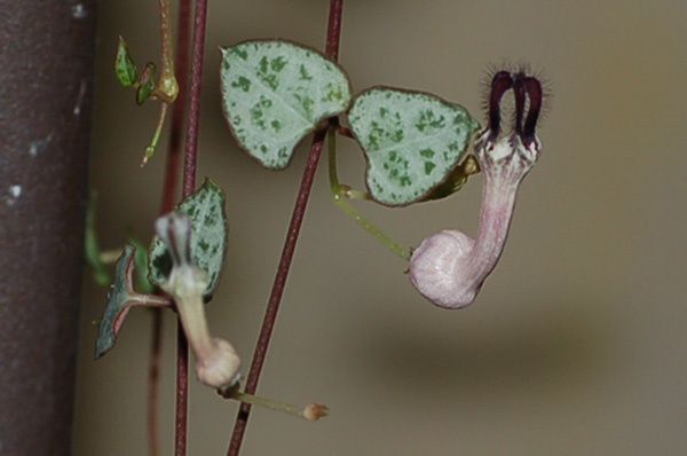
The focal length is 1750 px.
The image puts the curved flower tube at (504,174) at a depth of 17.8 centimetres.
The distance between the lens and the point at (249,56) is 17.7 centimetres.
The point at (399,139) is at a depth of 18.0 centimetres.
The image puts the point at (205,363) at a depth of 16.2 centimetres.
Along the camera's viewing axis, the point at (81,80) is 18.3 centimetres out.
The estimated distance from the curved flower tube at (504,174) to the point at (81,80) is 4.5 centimetres.
